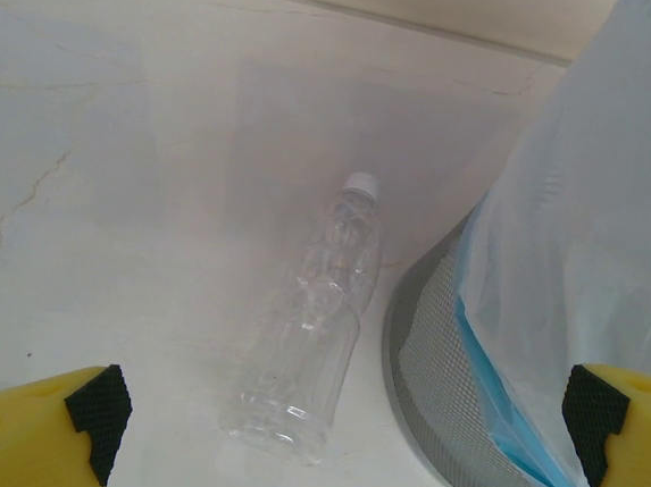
**Question:** With two side-by-side cameras at this spot, which would have the smaller pixel offset between views: the white cap at column 361, row 182 or the bottle at column 281, row 412?
**Answer:** the white cap

**Question:** If this image were a map with north pointing up, which of the white cap at column 361, row 182 or the bottle at column 281, row 412 would lie further north?
**Answer:** the white cap

**Question:** A graduated filter darkens the photo progressively toward its top edge. Which of the white cap at column 361, row 182 or the bottle at column 281, row 412 gets darkened more?
**Answer:** the white cap

